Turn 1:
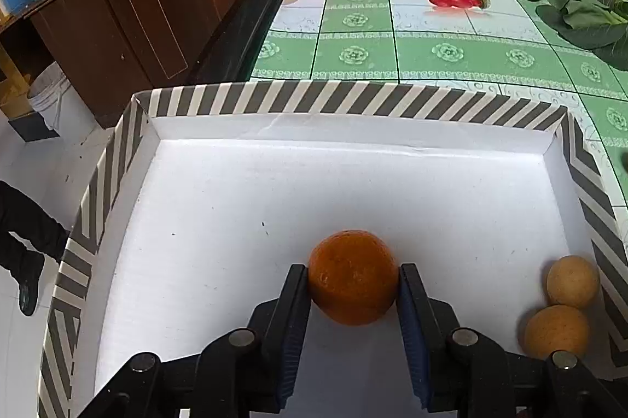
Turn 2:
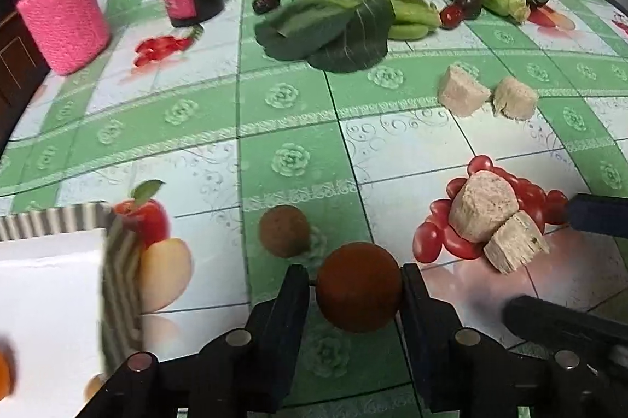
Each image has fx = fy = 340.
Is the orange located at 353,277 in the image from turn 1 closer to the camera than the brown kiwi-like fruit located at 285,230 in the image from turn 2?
Yes
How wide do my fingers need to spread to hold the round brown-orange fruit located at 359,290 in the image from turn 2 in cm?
2.8 centimeters
